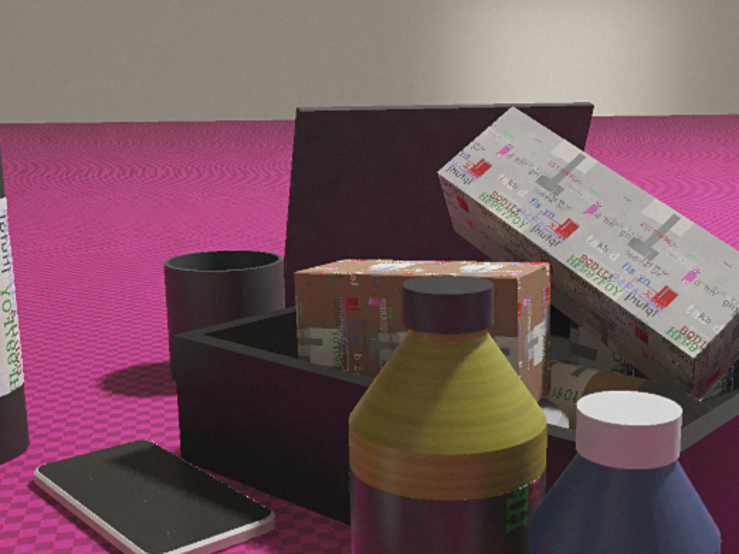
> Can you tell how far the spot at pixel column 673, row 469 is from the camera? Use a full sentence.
Seen from the camera, the spot at pixel column 673, row 469 lies at a depth of 27.5 cm.
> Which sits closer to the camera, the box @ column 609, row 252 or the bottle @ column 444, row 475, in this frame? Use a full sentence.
In the comparison between the box @ column 609, row 252 and the bottle @ column 444, row 475, the closer to the camera is the bottle.
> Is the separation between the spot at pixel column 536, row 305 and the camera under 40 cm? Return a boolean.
false
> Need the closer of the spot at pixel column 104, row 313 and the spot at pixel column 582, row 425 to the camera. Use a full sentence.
Out of the spot at pixel column 104, row 313 and the spot at pixel column 582, row 425, closest to the camera is the spot at pixel column 582, row 425.
